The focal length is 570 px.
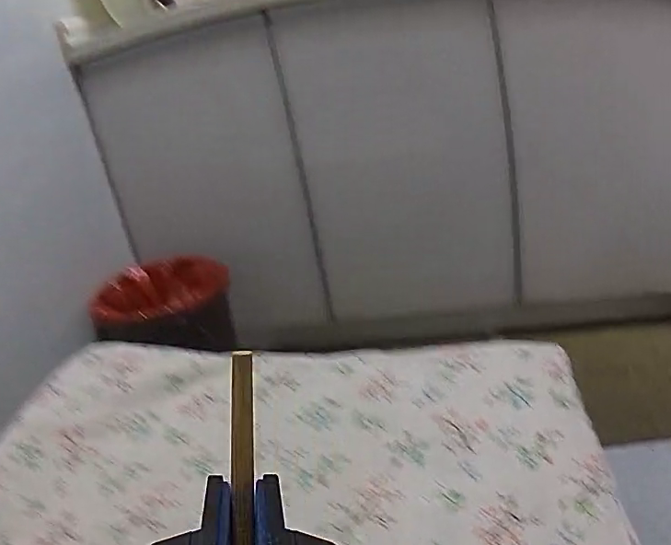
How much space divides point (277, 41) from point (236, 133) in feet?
0.642

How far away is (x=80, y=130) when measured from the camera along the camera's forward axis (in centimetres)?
101.5

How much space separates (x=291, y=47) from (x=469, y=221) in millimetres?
463

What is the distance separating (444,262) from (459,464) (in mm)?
691

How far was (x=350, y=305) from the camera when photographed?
46.61 inches

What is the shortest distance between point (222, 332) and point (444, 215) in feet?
1.556

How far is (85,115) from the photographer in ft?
3.404

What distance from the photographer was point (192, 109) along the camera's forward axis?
1.032m

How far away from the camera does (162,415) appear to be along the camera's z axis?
58.6cm

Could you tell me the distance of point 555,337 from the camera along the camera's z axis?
1.154 meters

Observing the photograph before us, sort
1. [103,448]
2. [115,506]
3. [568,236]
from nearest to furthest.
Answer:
[115,506], [103,448], [568,236]

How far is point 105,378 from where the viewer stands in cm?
62.6

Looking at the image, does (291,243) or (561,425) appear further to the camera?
(291,243)

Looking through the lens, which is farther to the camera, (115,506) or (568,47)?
(568,47)

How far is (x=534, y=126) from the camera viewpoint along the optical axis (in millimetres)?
992

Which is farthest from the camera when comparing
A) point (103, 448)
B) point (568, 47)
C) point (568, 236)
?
point (568, 236)

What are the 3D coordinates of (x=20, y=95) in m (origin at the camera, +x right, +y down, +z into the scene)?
(-0.521, -0.325, 0.836)

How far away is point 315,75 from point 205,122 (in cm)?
22.7

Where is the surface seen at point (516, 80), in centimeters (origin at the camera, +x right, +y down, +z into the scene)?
(33.6, -35.3, 96.0)

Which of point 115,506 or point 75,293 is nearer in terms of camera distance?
point 115,506

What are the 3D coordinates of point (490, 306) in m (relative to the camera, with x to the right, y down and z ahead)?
(0.324, 0.063, 1.156)

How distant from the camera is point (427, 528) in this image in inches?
16.19

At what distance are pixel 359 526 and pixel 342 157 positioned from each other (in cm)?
75.5
